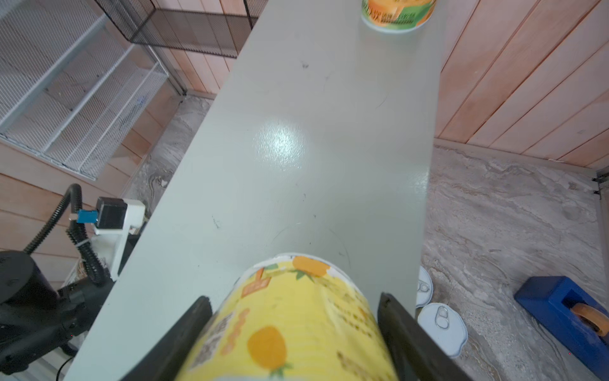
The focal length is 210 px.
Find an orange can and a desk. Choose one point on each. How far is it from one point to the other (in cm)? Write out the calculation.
Orange can: pixel (395, 16), depth ≈ 21.0 cm
Desk: pixel (297, 148), depth ≈ 18.7 cm
Difference across the image ≈ 16.0 cm
Depth difference = 21.0 − 18.7 = 2.3 cm
Straight-line distance = √(difference across the image² + depth difference²) = √(16.0² + 2.3²) = 16.2 cm
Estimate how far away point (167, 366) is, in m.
0.062
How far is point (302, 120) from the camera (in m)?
0.198
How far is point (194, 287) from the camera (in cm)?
15.6
